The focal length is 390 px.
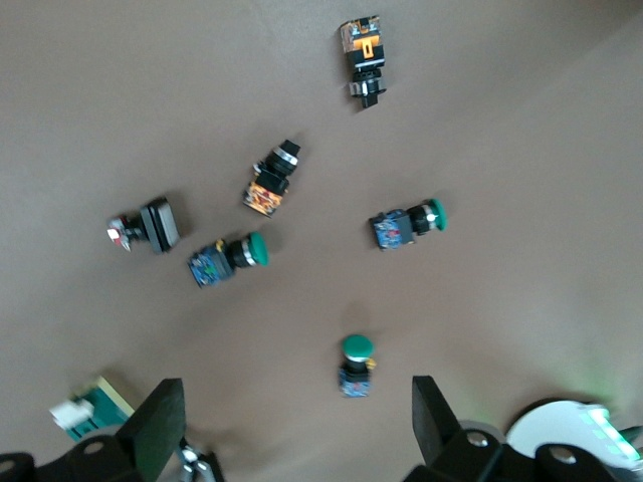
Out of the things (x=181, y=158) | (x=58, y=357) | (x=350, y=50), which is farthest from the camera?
(x=58, y=357)

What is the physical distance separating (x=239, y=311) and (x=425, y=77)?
330mm

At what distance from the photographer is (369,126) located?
15.97 inches

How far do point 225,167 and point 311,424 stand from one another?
372 mm

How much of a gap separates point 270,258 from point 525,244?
32.0cm

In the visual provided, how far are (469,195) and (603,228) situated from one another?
0.200 metres

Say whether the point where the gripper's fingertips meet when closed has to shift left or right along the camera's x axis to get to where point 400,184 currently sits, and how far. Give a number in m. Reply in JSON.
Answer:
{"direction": "right", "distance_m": 0.096}

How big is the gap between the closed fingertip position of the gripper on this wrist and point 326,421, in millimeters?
426

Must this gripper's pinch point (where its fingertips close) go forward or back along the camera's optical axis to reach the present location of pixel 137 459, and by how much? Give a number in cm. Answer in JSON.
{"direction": "back", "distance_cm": 5.1}

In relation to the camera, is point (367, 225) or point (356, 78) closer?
point (356, 78)

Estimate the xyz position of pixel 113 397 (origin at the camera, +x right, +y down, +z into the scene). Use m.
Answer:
(-0.254, 0.186, 0.464)

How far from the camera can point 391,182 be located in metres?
0.432

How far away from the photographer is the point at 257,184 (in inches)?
15.16

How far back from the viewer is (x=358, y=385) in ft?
1.616

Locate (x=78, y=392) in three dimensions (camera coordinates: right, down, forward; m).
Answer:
(-0.294, 0.180, 0.462)

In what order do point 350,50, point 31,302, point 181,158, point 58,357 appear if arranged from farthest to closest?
1. point 58,357
2. point 31,302
3. point 181,158
4. point 350,50

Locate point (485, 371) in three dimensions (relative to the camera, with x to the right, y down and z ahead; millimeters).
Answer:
(233, 185, 557)

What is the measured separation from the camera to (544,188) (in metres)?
0.465

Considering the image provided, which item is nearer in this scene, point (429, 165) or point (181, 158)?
point (181, 158)

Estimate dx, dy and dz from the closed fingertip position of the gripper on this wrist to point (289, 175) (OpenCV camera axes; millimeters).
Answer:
(-24, -128, 230)

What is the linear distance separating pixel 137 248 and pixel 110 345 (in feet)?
0.427

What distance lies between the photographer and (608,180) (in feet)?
1.554

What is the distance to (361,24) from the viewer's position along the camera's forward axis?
0.340m

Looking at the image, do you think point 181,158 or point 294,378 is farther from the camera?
point 294,378

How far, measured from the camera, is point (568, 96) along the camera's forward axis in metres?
0.427

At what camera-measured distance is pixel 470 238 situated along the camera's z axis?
0.474 metres

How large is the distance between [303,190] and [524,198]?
0.877 feet
